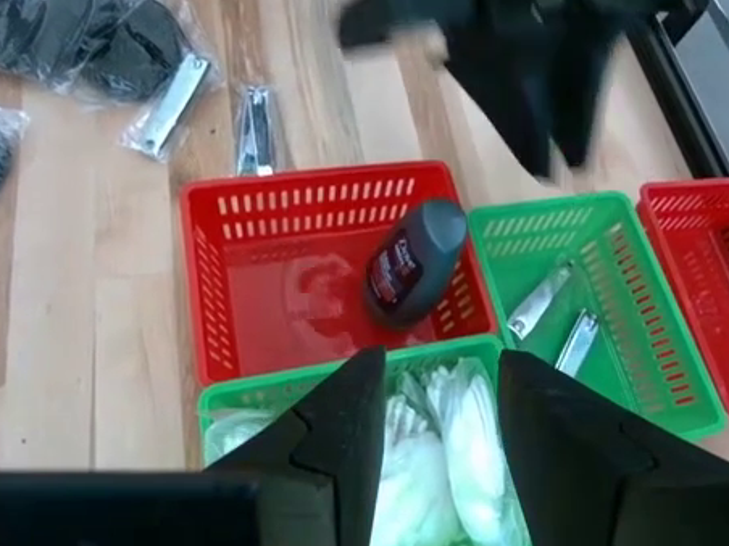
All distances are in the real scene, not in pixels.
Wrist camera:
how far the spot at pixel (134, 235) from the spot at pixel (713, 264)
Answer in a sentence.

The spot at pixel (134, 235) and the spot at pixel (713, 264) sit about 40.8 centimeters from each other.

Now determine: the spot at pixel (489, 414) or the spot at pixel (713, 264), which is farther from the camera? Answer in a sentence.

Given the spot at pixel (489, 414) and the spot at pixel (713, 264), the farther one from the lens is the spot at pixel (713, 264).

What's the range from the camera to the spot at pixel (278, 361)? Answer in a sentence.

The camera is separated from the spot at pixel (278, 361) by 30.8 centimeters.

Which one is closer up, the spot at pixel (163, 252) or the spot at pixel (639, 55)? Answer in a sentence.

Between the spot at pixel (163, 252) and the spot at pixel (639, 55), the one that comes first in depth is the spot at pixel (163, 252).

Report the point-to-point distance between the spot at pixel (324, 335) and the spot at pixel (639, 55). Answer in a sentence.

Measured in 3D, the distance from the spot at pixel (324, 335) to the spot at pixel (639, 55) is 38.3 centimeters.

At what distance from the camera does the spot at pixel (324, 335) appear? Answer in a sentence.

The scene depth at the spot at pixel (324, 335) is 31.7 centimeters.

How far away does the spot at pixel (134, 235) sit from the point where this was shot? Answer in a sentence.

The camera is separated from the spot at pixel (134, 235) by 32.6 centimeters.

